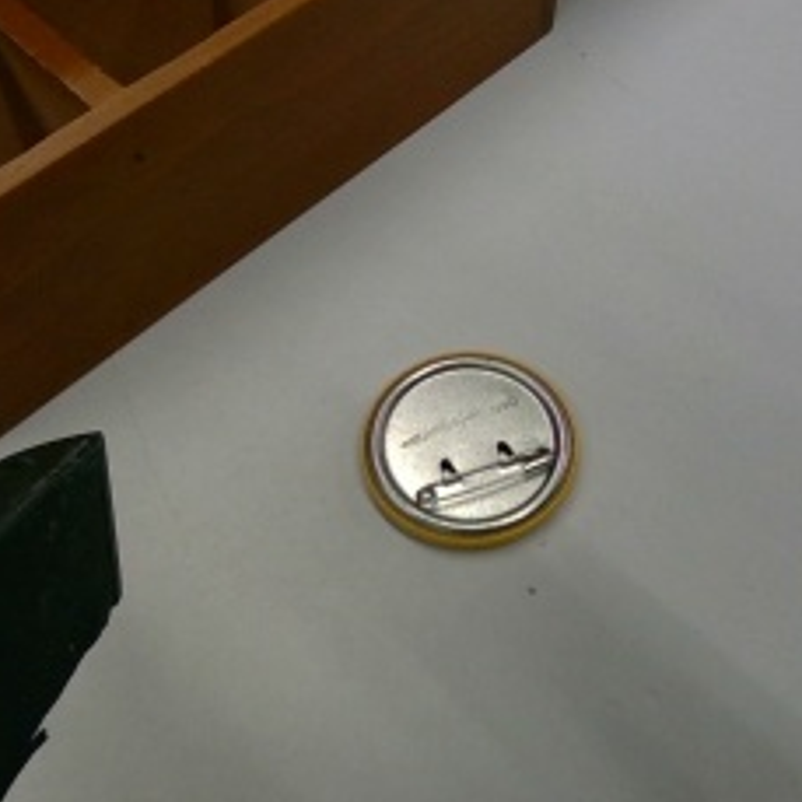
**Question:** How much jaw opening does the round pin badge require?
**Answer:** Something like 42 millimetres.

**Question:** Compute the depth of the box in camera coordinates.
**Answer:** Maybe 143 millimetres.

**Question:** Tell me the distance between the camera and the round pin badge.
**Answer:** The camera is 156 millimetres from the round pin badge.

